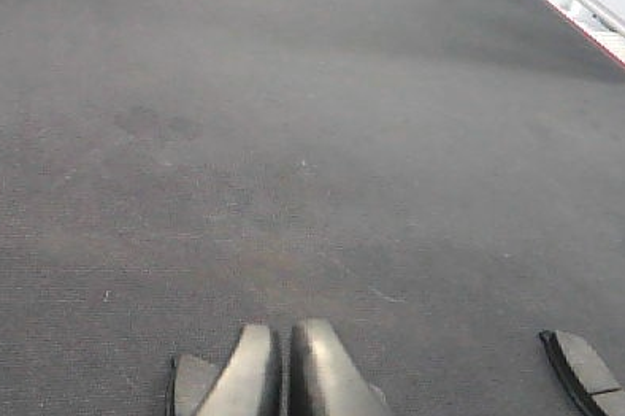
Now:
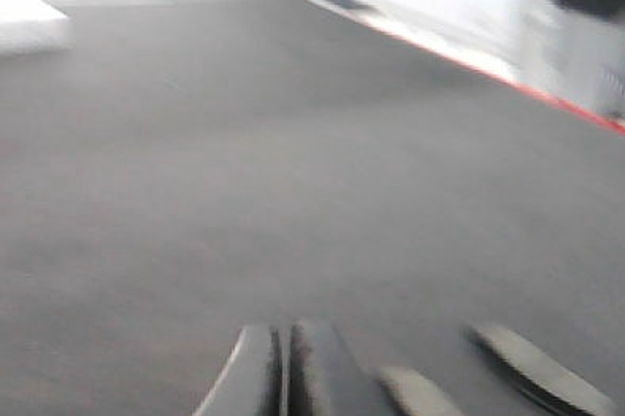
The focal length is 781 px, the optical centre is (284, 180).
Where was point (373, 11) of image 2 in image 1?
out of view
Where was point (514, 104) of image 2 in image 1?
out of view
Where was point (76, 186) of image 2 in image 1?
[194, 61]
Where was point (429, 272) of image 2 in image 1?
[517, 258]
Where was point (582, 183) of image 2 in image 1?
out of view
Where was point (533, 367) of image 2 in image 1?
[600, 390]
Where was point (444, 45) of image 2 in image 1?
[594, 25]
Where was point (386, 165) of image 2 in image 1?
[501, 134]
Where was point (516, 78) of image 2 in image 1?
out of view
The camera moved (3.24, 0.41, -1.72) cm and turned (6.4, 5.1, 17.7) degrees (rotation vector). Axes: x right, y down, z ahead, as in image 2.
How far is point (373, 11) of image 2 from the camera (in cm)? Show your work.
In image 1: out of view, so can't triangulate
Depth: about 149.6 cm
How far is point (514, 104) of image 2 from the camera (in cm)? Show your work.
In image 1: out of view, so can't triangulate
Depth: about 107.9 cm
